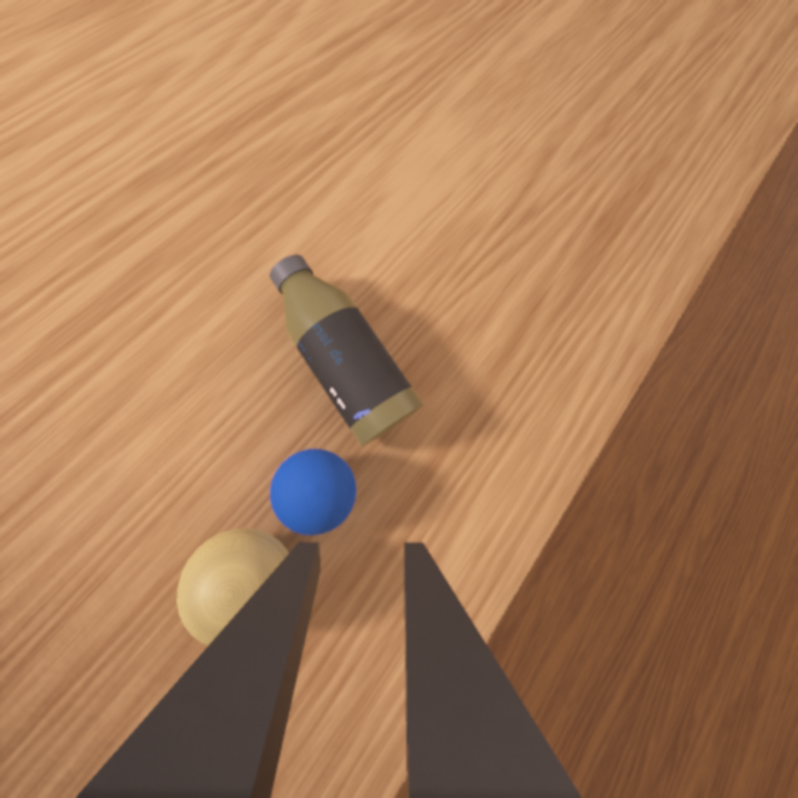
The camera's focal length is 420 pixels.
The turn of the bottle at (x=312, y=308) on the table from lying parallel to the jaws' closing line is 55°.
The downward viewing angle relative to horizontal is 71°.
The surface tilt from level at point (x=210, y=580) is 24°.
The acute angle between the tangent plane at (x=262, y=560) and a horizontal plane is 43°.
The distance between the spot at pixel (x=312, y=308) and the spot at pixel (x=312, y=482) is 0.118 metres.
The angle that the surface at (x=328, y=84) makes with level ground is 0°.
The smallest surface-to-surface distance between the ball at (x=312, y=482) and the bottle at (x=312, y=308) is 0.017 metres.
